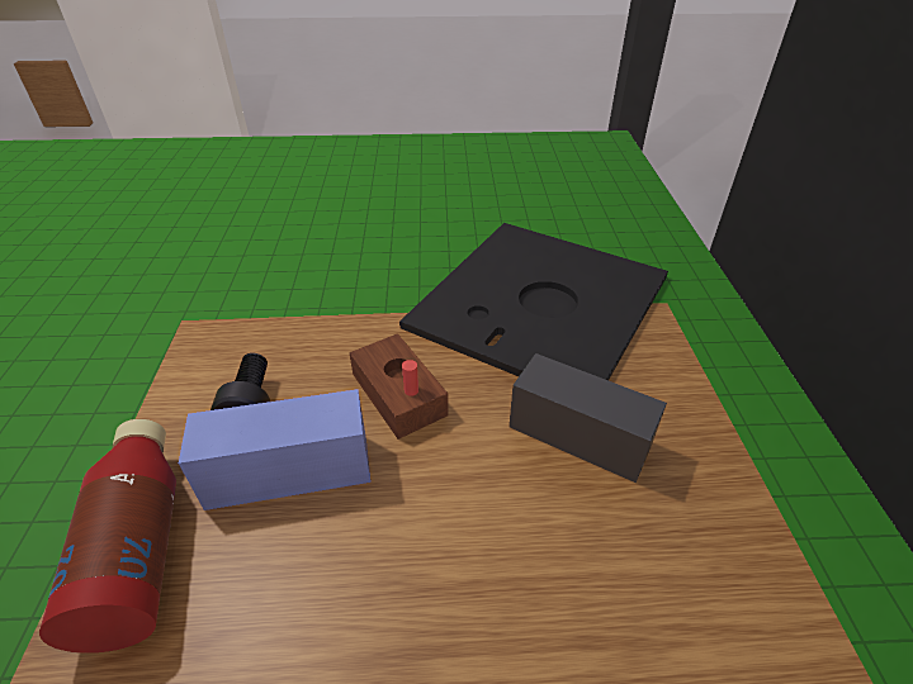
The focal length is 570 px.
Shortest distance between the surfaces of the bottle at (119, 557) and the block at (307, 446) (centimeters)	1.1
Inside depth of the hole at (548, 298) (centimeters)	0.7
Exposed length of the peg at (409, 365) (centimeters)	2.6
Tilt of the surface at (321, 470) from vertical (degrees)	0
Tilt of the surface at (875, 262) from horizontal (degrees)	90
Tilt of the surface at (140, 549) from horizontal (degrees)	52
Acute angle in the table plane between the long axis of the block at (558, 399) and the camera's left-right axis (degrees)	31
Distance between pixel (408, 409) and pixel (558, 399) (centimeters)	10.4
